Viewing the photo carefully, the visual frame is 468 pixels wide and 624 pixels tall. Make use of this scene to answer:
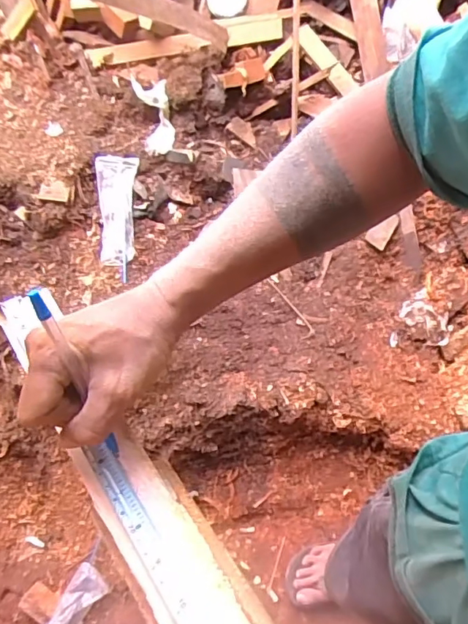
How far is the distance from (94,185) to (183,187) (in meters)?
0.203

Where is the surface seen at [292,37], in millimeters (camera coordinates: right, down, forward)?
(140, -652, 1182)

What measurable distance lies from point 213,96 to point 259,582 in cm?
110.2

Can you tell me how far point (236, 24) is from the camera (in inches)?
48.15

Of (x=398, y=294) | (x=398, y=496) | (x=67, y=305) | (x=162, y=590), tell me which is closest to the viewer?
(x=162, y=590)

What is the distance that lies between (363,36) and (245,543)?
1189mm

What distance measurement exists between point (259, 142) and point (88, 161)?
0.404 metres

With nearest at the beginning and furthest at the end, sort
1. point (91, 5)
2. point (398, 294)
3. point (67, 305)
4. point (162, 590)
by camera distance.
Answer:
point (162, 590), point (67, 305), point (398, 294), point (91, 5)

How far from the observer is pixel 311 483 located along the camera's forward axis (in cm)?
112.1

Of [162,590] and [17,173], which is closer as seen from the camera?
[162,590]

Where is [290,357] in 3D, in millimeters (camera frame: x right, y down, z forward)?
(119, 96, 1044)

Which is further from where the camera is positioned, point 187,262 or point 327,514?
point 327,514

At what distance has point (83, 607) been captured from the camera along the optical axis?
1005 mm

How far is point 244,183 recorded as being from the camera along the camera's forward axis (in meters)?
1.150

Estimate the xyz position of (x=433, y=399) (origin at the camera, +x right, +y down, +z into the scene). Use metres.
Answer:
(0.436, 0.191, 1.090)

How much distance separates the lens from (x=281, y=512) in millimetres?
1103

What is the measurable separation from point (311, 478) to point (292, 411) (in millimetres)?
208

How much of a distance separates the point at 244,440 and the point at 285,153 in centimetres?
84.0

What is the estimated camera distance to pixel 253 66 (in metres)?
1.174

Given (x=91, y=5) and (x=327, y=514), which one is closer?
(x=327, y=514)

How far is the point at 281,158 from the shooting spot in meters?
0.345

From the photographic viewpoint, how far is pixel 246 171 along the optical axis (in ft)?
3.719

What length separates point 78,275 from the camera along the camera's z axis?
1.083 metres
